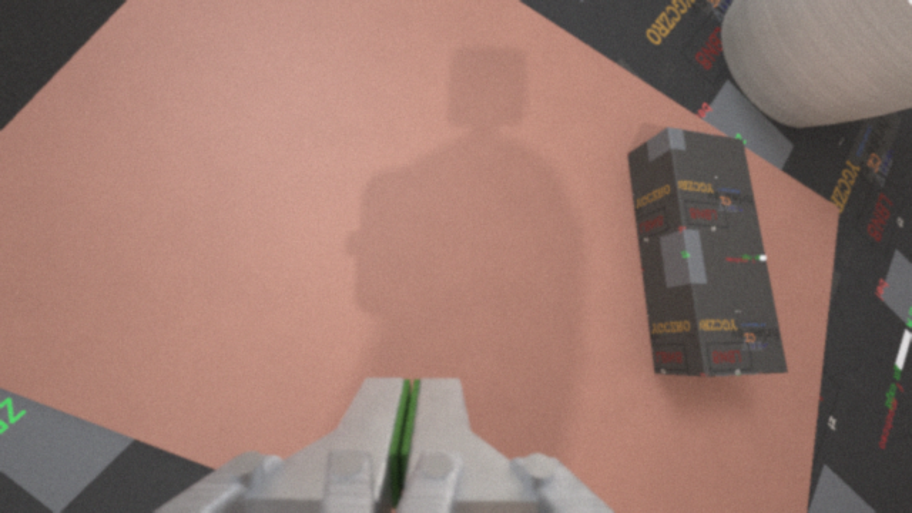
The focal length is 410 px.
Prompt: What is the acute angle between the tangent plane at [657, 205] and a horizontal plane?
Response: 90°

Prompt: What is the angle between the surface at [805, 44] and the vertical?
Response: 12°

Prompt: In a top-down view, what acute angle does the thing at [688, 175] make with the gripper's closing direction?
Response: 88°

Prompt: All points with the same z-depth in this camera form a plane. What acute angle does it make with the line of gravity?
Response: 69°

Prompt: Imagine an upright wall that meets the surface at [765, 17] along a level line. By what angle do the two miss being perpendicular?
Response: 75°

